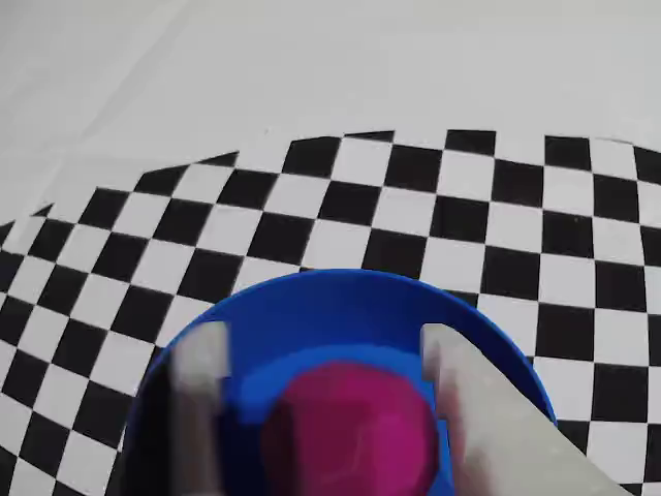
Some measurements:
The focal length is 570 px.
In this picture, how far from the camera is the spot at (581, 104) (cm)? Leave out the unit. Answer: 23.2
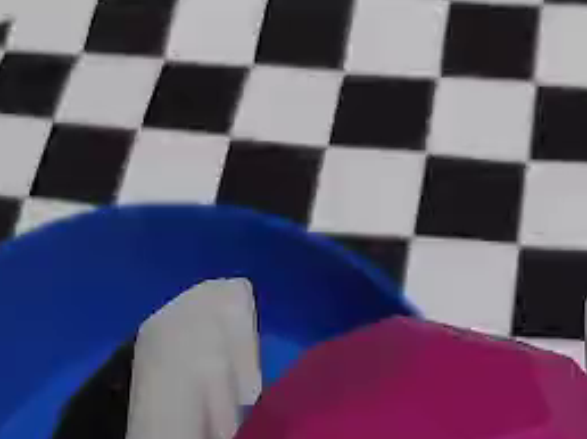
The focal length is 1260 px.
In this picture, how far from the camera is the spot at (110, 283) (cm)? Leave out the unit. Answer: 21.6
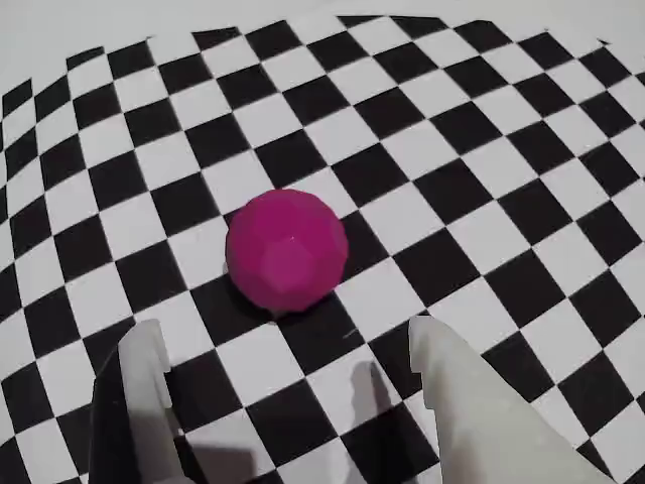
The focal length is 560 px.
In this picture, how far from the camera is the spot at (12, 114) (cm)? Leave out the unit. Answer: 19.6
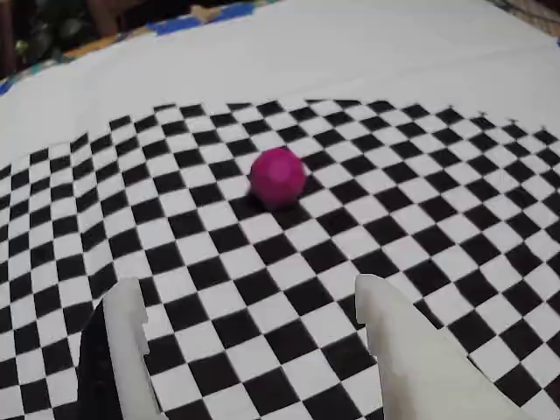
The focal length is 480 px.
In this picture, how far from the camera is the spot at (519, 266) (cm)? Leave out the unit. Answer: 25.1
